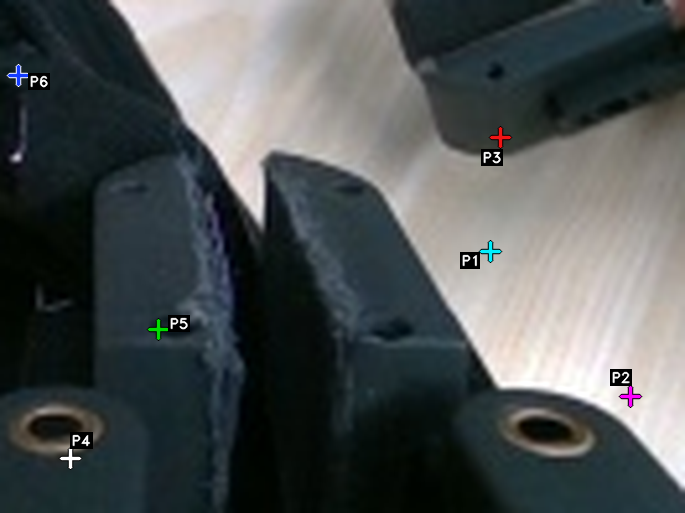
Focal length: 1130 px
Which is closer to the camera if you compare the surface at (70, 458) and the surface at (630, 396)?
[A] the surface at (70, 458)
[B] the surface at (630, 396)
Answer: A
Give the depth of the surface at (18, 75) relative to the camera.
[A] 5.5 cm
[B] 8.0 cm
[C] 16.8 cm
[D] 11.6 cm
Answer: D
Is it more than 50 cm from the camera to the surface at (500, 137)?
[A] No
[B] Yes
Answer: A
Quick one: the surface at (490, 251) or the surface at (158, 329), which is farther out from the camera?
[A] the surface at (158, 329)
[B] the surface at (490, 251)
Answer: B
